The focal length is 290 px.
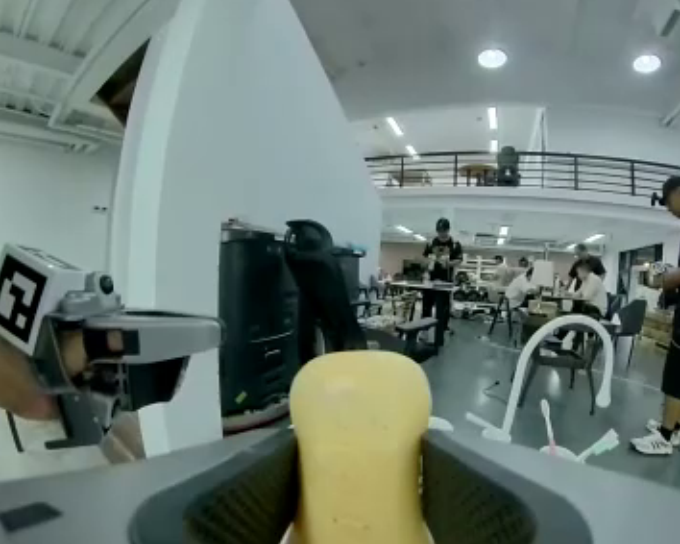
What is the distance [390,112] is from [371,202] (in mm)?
3812

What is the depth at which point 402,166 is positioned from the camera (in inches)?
259.76

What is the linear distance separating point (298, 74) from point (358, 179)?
1509mm

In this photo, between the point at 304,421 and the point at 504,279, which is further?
the point at 504,279

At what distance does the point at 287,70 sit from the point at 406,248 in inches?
199.63

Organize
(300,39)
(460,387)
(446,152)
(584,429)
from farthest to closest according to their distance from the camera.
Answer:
(446,152) > (300,39) > (460,387) > (584,429)

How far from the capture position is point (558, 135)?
4866 mm

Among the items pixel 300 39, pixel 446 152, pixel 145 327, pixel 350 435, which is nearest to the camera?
pixel 350 435

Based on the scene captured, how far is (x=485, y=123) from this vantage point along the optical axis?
5766 millimetres

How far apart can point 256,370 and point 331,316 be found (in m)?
0.50

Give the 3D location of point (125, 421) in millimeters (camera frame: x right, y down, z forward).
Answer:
(-1167, 775, 1263)

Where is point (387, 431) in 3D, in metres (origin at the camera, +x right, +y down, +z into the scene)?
(0.016, 0.057, 0.094)

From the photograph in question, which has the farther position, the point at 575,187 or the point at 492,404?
the point at 575,187

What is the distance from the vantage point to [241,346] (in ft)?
4.42

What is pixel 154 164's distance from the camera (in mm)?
820

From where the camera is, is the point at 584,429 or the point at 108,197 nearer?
the point at 584,429

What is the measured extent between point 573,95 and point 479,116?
2088 mm

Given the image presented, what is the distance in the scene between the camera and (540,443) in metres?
1.26

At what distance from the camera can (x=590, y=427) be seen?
4.336ft

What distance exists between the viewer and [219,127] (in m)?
0.94

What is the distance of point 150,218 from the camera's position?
0.81m

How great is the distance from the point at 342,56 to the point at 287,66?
4058 mm

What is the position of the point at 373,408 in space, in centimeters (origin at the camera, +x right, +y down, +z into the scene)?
(1.2, 4.9, 9.6)
